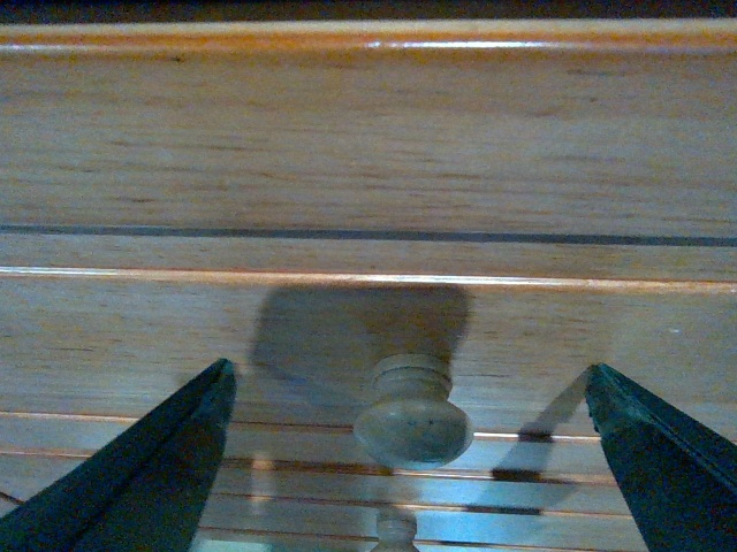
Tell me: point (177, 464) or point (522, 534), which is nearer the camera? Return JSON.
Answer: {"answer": "point (177, 464)"}
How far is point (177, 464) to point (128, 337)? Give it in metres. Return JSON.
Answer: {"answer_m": 0.032}
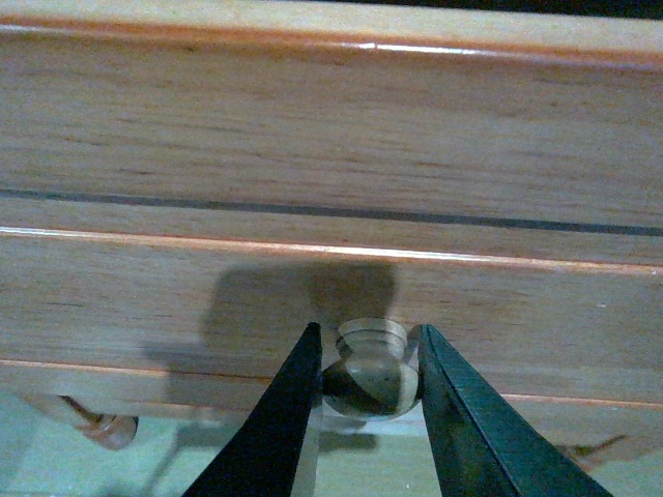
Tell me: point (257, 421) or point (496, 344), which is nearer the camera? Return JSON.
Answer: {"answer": "point (257, 421)"}
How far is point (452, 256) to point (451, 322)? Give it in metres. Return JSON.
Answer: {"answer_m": 0.024}
